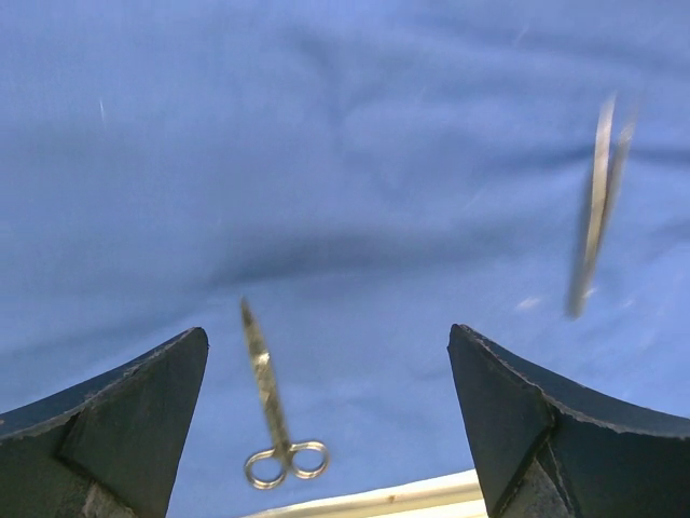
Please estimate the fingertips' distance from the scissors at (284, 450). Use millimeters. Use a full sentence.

Distance from the claw tips to the scissors at (284, 450) is estimated at 150 mm.

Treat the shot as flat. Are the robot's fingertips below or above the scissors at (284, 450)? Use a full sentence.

The robot's fingertips appear above the scissors at (284, 450) in the shot.

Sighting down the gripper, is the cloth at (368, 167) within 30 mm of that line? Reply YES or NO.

YES

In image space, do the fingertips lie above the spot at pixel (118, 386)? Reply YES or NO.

YES.

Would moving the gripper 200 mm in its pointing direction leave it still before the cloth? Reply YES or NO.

NO

